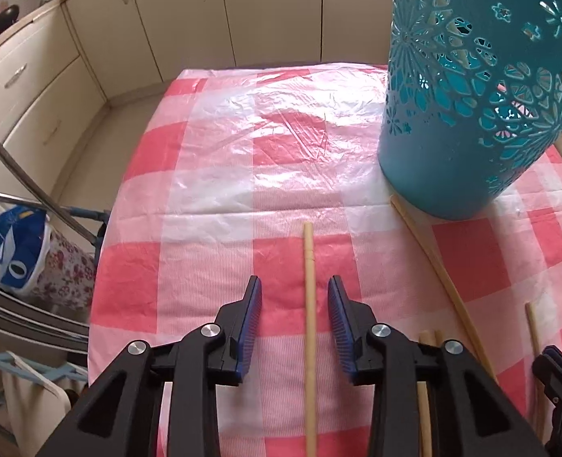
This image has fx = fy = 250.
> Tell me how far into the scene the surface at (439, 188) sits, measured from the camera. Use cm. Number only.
12.0
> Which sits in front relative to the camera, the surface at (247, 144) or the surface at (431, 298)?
surface at (431, 298)
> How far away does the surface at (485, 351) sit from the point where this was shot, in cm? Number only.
9.6
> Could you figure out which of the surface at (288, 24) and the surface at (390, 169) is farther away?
surface at (288, 24)
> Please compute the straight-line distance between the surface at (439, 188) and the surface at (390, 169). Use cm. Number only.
3.7
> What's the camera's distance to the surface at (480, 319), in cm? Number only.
10.6
